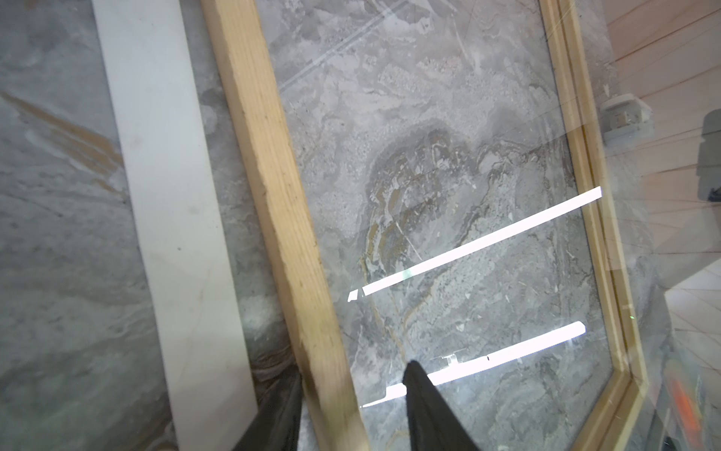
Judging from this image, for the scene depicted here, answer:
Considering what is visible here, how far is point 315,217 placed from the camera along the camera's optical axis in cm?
11.5

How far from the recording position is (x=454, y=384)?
0.15m

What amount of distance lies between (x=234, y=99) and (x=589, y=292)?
1.129ft

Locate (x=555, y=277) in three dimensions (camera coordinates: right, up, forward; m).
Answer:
(0.181, -0.037, 0.224)

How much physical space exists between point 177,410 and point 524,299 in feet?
0.73

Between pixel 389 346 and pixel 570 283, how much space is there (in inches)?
8.45

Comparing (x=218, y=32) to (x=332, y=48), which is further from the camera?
(x=332, y=48)

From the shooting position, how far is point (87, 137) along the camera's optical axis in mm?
79

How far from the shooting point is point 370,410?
0.396 ft

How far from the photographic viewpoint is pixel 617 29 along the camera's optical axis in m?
0.41

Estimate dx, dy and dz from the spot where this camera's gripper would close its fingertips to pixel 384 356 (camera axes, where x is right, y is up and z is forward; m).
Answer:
(0.017, -0.007, 0.033)

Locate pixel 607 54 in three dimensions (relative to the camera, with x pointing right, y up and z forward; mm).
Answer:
(354, 232, 352)

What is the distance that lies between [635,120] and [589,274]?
8.01 inches

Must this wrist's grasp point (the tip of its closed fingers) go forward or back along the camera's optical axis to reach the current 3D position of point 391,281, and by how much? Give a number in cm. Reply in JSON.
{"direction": "forward", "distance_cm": 3.9}

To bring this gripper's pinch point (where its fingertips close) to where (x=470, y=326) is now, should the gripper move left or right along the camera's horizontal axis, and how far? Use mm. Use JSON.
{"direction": "right", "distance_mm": 76}

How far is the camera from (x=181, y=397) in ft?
0.28

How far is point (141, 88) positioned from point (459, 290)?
0.581ft

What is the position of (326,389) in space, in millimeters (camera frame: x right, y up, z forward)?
(-10, -55, 95)

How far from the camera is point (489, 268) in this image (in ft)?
0.58

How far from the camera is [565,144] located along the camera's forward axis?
259mm

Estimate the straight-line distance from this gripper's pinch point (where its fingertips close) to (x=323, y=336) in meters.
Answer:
0.02

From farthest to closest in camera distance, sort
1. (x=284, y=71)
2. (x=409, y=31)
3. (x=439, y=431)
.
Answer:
1. (x=409, y=31)
2. (x=284, y=71)
3. (x=439, y=431)

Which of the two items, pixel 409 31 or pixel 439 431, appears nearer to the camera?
pixel 439 431

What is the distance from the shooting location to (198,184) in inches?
3.66

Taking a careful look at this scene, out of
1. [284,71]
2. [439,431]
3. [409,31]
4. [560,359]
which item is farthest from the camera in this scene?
[560,359]

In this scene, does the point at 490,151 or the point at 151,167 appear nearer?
the point at 151,167

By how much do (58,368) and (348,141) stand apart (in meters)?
0.13
